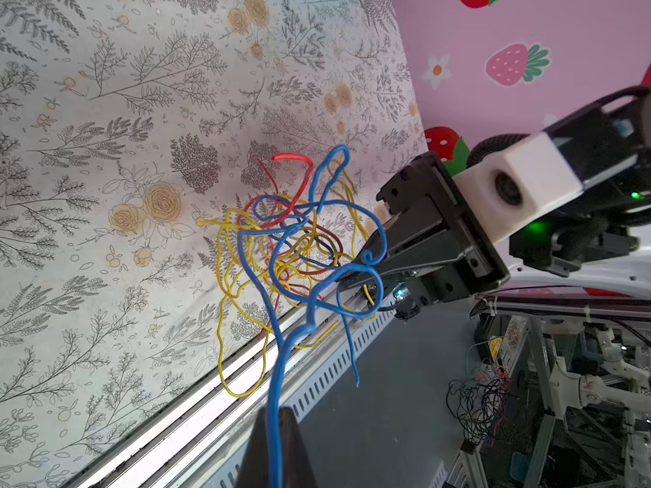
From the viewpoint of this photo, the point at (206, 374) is 32.3 centimeters away.
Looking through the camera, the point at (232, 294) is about 34.4 centimeters away.
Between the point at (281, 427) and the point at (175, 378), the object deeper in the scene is the point at (175, 378).
